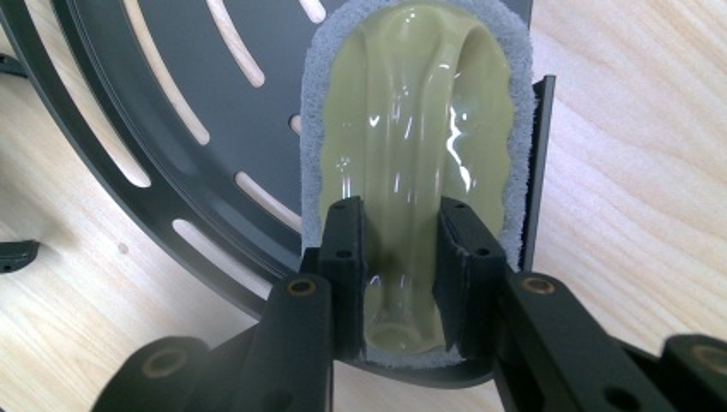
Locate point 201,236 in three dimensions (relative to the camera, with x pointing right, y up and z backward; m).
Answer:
(-0.086, -0.016, -0.197)

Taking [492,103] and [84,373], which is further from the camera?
[84,373]

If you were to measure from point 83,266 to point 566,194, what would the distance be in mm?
259

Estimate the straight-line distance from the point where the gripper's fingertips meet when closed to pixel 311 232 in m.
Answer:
0.057

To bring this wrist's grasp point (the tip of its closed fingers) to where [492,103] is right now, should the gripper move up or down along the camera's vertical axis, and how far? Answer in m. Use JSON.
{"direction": "up", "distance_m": 0.034}

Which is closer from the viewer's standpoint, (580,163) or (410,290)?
(410,290)

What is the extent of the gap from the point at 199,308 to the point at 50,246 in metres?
0.095

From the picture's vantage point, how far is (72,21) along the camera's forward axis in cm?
17.6

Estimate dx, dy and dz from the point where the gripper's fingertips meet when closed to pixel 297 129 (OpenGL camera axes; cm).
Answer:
(-4.0, 4.3, -6.6)

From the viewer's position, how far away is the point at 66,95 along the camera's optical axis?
0.158m

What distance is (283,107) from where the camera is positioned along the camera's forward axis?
0.177m

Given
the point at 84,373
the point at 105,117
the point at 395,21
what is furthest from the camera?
the point at 84,373

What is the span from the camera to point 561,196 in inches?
6.67

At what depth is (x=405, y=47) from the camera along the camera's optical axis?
0.093 m

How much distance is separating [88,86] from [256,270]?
118 millimetres

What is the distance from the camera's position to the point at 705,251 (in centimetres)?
16.6

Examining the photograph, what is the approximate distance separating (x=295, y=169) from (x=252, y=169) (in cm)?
2.2

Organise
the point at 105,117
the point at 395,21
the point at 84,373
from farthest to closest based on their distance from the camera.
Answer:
the point at 84,373
the point at 105,117
the point at 395,21

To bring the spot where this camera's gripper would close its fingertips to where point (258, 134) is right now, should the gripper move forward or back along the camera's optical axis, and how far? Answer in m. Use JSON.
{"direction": "forward", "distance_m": 0.069}

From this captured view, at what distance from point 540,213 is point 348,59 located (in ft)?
0.389

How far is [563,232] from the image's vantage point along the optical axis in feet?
0.565

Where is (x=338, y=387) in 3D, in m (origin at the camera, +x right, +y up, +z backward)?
(-0.013, -0.100, -0.204)

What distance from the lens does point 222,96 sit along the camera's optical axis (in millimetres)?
180

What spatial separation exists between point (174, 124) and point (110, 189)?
47 mm

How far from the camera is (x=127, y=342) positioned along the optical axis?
0.217 meters

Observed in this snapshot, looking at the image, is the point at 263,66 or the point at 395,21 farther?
the point at 263,66

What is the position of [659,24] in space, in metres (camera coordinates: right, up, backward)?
(0.121, 0.073, -0.151)
